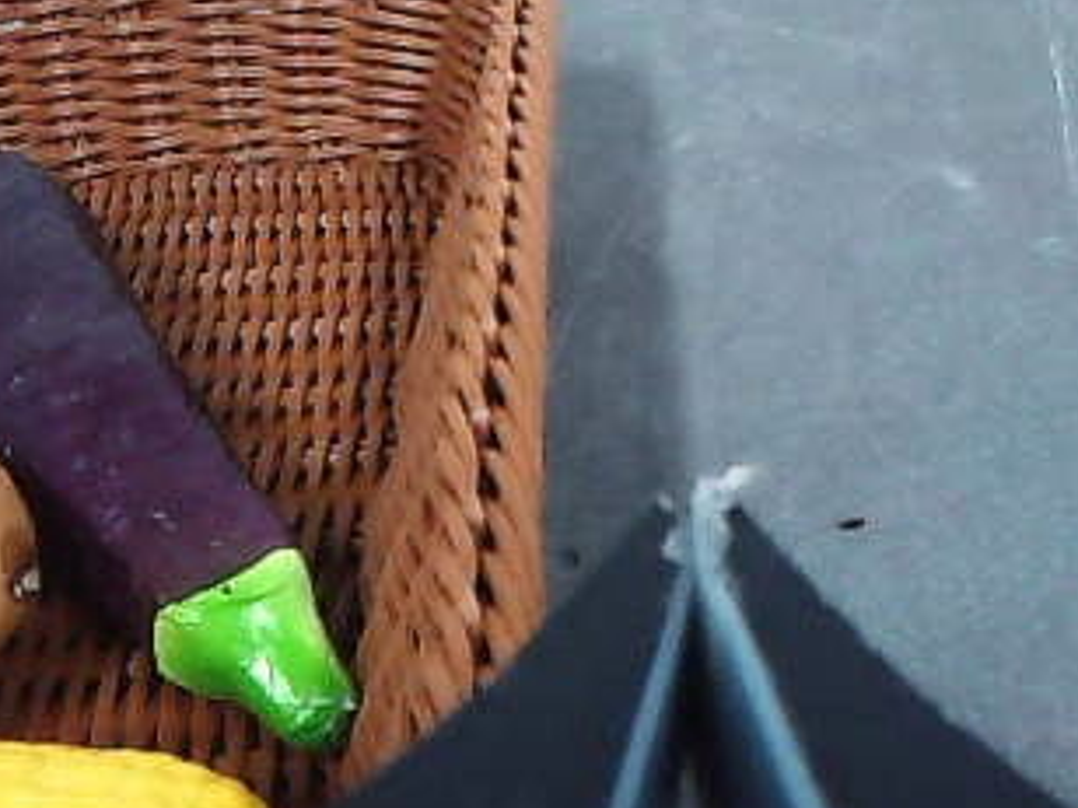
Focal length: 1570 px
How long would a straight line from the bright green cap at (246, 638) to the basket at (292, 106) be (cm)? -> Approximately 18.1 centimeters.
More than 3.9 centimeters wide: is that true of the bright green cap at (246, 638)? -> no
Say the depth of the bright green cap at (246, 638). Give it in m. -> Roughly 0.236 meters.
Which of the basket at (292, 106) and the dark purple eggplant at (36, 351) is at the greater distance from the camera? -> The basket sits farther back.
